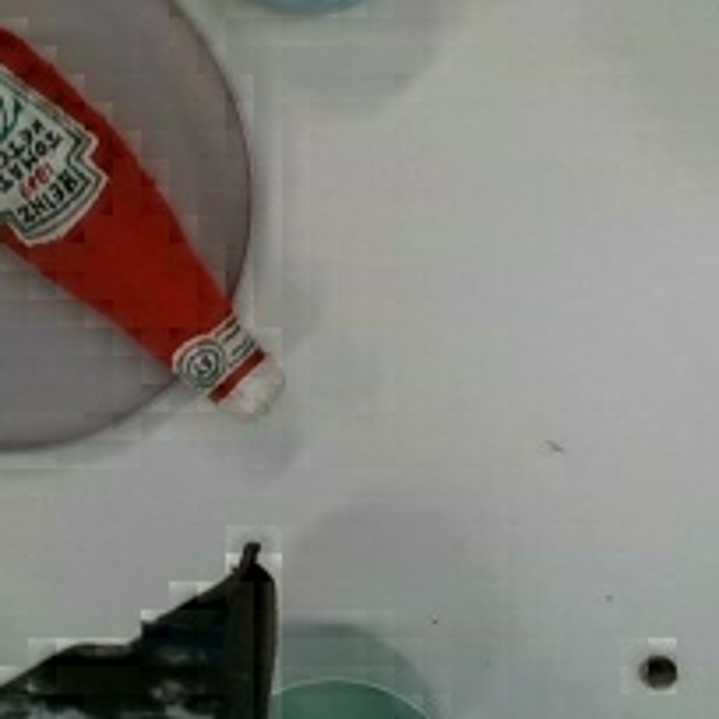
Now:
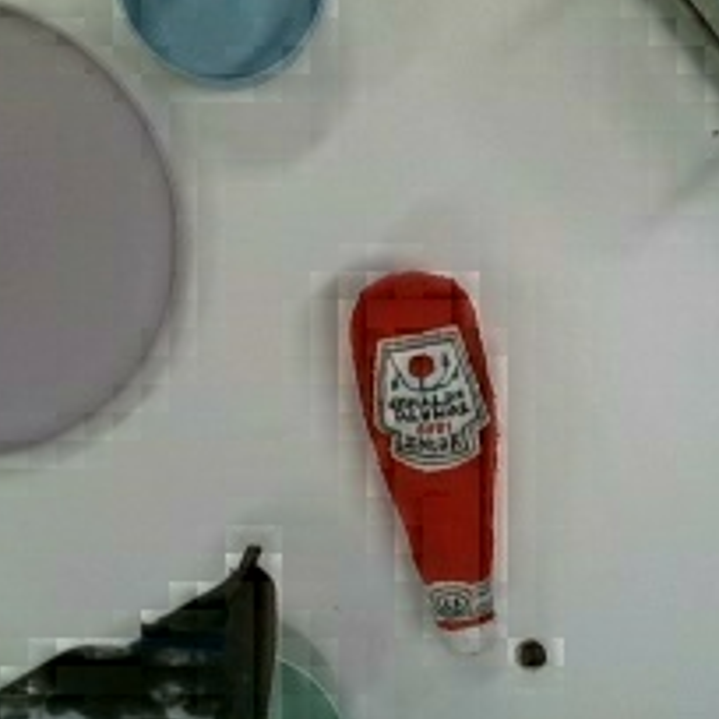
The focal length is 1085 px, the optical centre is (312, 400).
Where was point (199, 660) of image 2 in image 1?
on the gripper
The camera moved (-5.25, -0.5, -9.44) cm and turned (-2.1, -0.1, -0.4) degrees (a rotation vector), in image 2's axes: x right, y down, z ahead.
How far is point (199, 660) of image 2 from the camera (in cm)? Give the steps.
Match in image 1: it moves with the camera, so can't triangulate
Depth ≈ 12.3 cm
